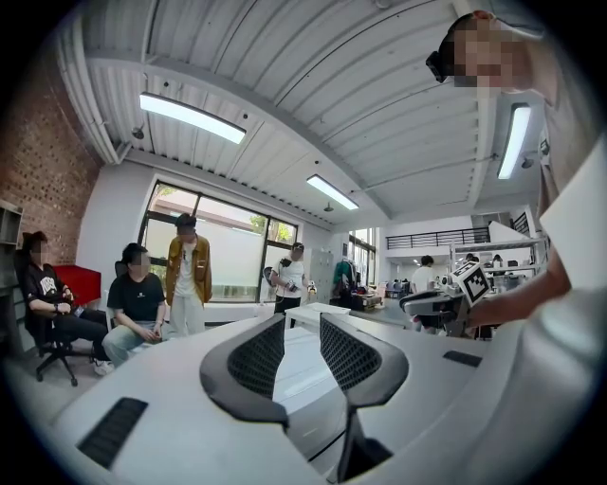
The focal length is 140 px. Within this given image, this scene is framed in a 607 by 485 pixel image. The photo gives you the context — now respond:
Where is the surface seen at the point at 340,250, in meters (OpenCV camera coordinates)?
(1.305, 0.230, 5.115)

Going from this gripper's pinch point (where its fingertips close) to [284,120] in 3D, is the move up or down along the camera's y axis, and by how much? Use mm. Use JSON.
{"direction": "up", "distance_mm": 1379}

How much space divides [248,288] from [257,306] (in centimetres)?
57.3

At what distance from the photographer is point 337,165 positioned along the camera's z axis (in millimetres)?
1830

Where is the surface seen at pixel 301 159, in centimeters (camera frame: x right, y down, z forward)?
(-4.7, -132.1, 203.5)

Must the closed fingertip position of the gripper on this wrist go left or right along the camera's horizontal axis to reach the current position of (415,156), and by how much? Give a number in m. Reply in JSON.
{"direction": "right", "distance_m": 1.599}

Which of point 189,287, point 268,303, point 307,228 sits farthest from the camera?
point 307,228

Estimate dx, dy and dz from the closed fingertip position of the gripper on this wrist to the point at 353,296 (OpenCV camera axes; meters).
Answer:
(1.477, 1.518, 3.960)

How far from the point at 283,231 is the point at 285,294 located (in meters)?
2.330

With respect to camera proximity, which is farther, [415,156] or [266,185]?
[266,185]

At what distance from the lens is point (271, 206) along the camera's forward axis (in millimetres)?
3389

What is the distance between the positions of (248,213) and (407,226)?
6897 mm

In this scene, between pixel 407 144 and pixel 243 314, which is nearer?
pixel 407 144

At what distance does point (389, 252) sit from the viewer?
625.3cm

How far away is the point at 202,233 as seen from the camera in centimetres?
262.8

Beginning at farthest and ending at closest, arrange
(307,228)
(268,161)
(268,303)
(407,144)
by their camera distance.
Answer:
(307,228) → (268,303) → (268,161) → (407,144)

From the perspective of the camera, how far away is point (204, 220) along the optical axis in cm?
266.3

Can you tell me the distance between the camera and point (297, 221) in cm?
401.9

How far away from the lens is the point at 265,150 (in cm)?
186.9

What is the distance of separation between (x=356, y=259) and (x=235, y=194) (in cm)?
473.8

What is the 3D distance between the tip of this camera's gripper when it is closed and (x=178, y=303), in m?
1.717

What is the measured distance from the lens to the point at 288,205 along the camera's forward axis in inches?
142.92

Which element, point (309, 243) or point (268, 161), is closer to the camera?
point (268, 161)

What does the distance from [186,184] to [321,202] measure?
2.990 meters

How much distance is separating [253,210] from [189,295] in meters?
2.642

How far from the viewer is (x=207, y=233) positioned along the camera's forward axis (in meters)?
2.698

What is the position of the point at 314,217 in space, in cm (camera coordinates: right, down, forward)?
(30.8, -81.1, 424.6)
